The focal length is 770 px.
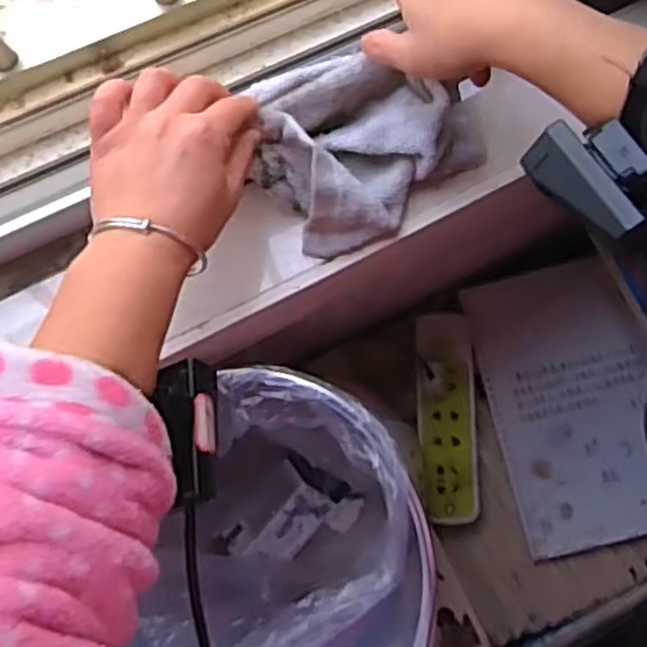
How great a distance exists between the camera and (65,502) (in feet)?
1.056

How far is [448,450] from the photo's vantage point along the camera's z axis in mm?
777

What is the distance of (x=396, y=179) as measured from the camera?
0.501 metres

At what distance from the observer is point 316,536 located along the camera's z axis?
2.481 ft

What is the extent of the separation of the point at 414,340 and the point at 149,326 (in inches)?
17.73

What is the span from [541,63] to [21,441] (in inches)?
11.28

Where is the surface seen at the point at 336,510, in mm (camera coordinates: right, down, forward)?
(14, 158, 754)

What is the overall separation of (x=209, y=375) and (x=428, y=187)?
190 millimetres

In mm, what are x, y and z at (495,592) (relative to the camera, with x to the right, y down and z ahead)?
(164, 241, 794)

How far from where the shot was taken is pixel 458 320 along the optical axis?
80.4 centimetres

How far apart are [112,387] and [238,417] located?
0.560ft

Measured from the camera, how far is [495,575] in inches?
31.34

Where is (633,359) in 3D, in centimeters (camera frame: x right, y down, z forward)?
(30.8, 2.9, 77.8)

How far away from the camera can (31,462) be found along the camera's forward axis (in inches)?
12.78

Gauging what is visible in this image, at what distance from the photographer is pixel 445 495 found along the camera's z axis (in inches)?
30.37

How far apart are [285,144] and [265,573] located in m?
0.324

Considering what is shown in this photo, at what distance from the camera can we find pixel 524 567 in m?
0.796

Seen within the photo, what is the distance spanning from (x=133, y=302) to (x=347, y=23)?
0.278 m
